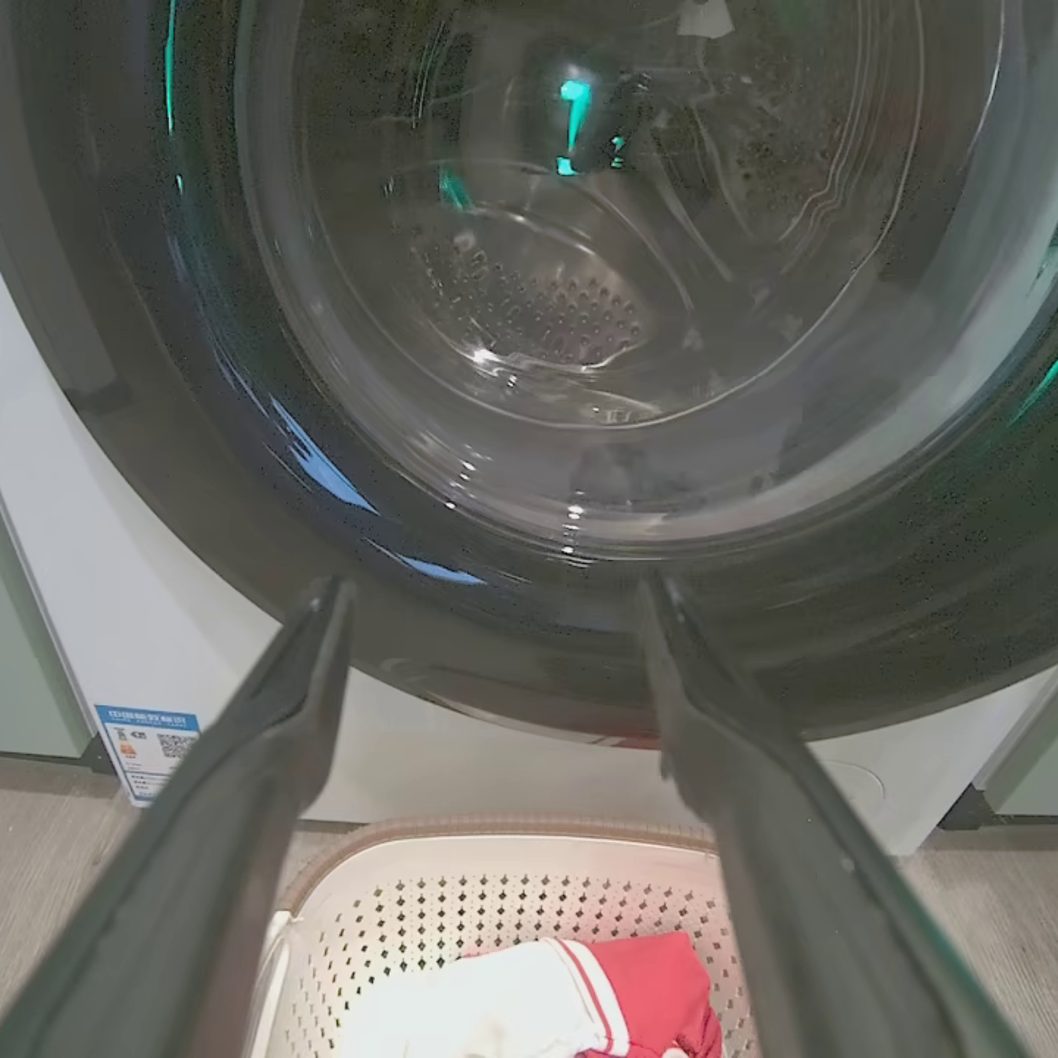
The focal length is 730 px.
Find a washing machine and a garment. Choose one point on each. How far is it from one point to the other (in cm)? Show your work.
Washing machine: at (869, 310), depth ~ 32.4 cm
Garment: at (550, 997), depth ~ 41.5 cm
Offset across the image ~ 39.7 cm
Depth offset = 41.5 - 32.4 = 9.1 cm
Distance = sqrt(offset across the image**2 + depth offset**2) = sqrt(39.7**2 + 9.1**2) = 40.7 cm
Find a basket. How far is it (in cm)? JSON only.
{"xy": [425, 894], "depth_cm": 43.9}
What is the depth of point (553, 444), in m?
0.36
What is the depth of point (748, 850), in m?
0.07
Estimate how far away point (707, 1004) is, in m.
0.43
